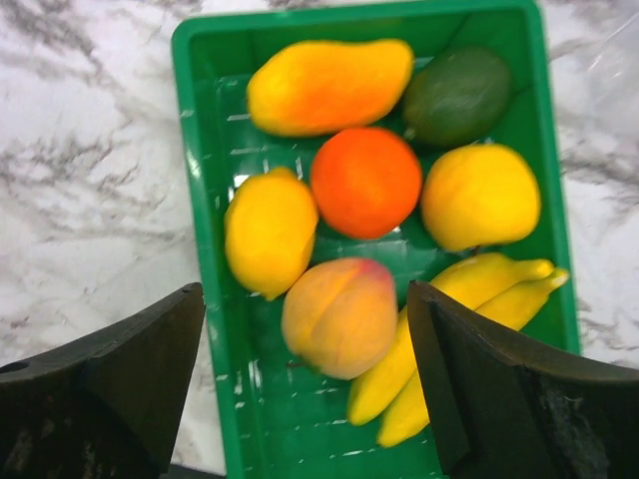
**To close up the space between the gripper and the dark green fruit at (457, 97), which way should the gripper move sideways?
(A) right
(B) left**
A

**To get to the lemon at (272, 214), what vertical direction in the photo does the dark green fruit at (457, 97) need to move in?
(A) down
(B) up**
A

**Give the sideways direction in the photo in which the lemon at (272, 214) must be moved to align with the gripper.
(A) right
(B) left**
A

